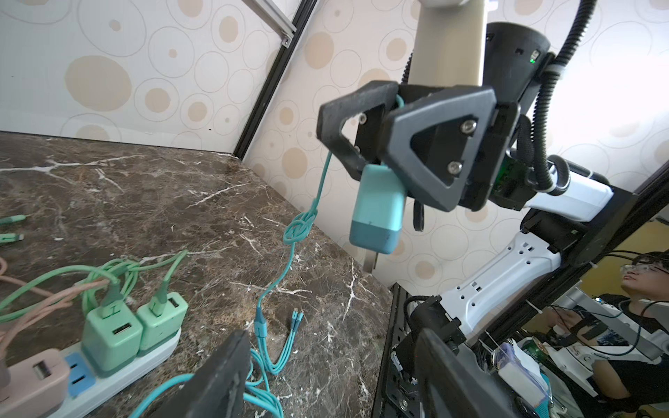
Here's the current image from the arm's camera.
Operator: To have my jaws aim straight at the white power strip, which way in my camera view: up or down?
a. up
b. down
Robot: b
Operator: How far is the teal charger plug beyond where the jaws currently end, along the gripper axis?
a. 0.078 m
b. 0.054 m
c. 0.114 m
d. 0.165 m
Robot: b
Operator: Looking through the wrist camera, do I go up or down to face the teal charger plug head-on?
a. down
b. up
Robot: b
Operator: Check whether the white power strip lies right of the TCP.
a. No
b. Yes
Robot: a
